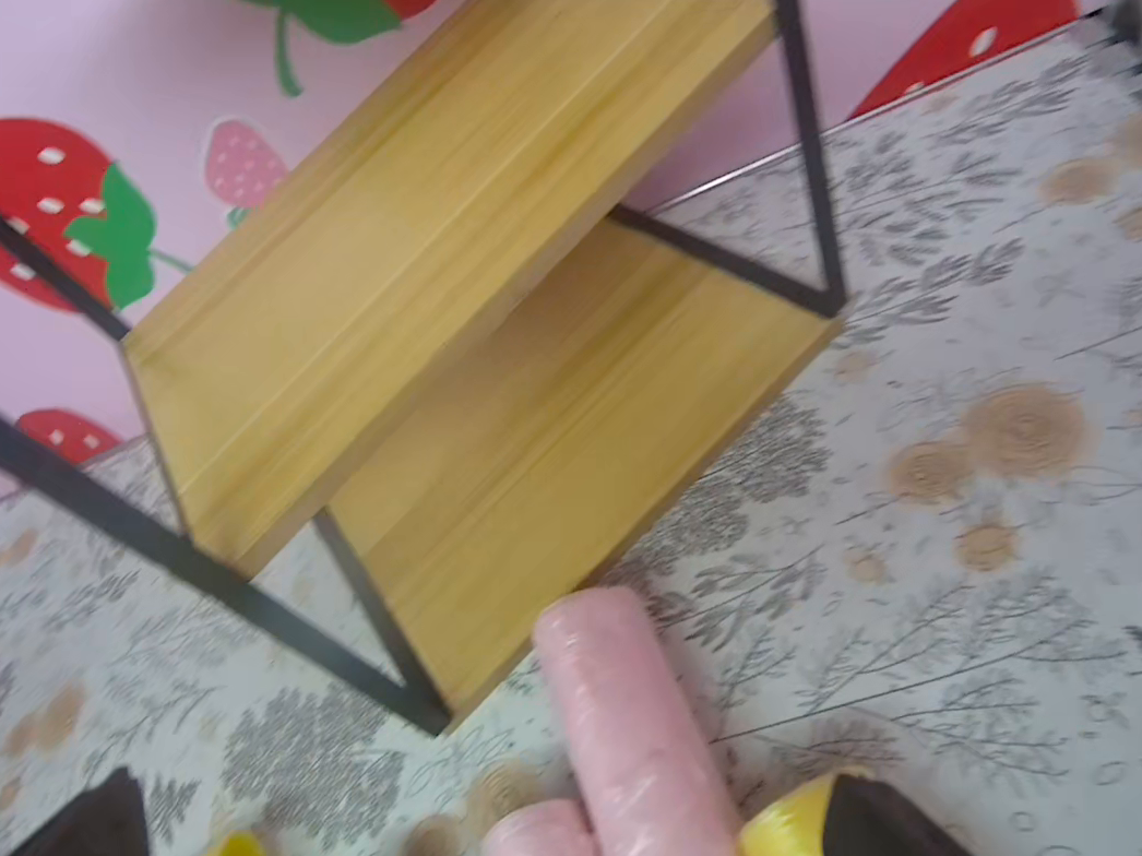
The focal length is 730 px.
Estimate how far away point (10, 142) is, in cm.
51.1
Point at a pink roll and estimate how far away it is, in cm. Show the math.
Pixel: (655, 794)
Endpoints: (588, 810), (714, 765)
Size in the image = √((714 - 588)² + (810 - 765)²) = 134 px
Actual size ≈ 5.1 cm
Distance = focal length × actual size / size in the image = 730 × 5.1 / 134 = 27.8 cm
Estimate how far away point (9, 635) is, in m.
0.621
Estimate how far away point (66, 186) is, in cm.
53.6
